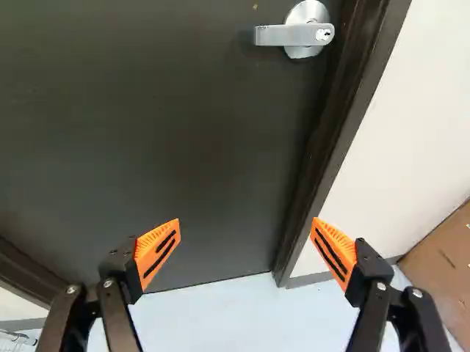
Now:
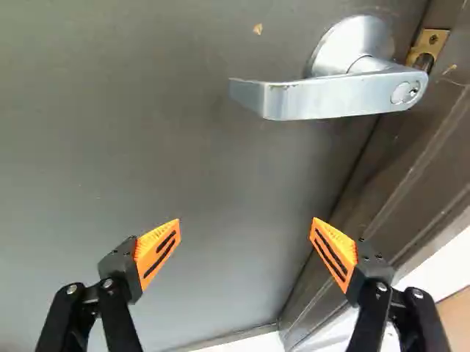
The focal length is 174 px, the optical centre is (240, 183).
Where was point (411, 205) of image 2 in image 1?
[335, 104]
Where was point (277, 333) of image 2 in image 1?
[270, 274]
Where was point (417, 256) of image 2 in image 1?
[341, 134]
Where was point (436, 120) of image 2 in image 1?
[340, 52]
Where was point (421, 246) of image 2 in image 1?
[341, 126]
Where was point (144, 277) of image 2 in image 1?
on the gripper
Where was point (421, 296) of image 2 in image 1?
on the gripper
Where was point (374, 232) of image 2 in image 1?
[322, 131]
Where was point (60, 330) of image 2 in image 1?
on the gripper
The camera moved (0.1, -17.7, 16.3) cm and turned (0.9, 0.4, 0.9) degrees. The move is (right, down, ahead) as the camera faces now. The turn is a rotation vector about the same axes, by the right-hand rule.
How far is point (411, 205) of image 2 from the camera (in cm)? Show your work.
In image 1: (335, 104)
Lens distortion: small
Corrected for the turn = (335, 104) rotated by (-0.9, -0.4, -0.9) degrees = (332, 106)
Parallax in y = 106 − 205 = -99 px
Pixels from centre = 106 − 183 = -77 px
Depth = (focal length × move down − pixels from centre × move ahead) ÷ parallax = (174 × (-17.7) − (-77) × 16.3) ÷ (-99) = (-3079.8 − (-1255.1)) ÷ (-99) = -1824.7 ÷ (-99) = 18.4 cm
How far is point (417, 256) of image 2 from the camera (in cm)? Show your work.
In image 1: (341, 134)
Lens distortion: too large to triangulate
Estimated depth ≈ 18.7 cm
